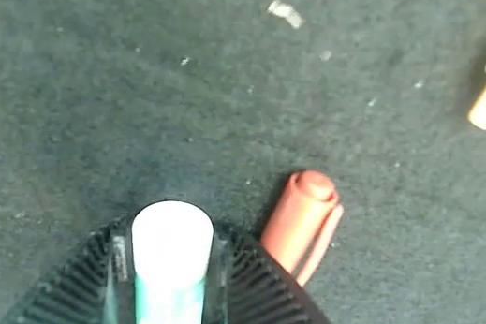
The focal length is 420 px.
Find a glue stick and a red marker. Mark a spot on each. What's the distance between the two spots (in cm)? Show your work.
Glue stick: pixel (172, 230), depth ≈ 11.7 cm
Red marker: pixel (308, 212), depth ≈ 12.2 cm
Gap across the image ≈ 3.9 cm
Depth gap = 12.2 − 11.7 = 0.5 cm
Straight-line distance = √(gap across the image² + depth gap²) = √(3.9² + 0.5²) = 3.9 cm
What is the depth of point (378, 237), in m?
0.13
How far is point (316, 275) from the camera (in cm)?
14.3
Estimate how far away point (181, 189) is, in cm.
13.0
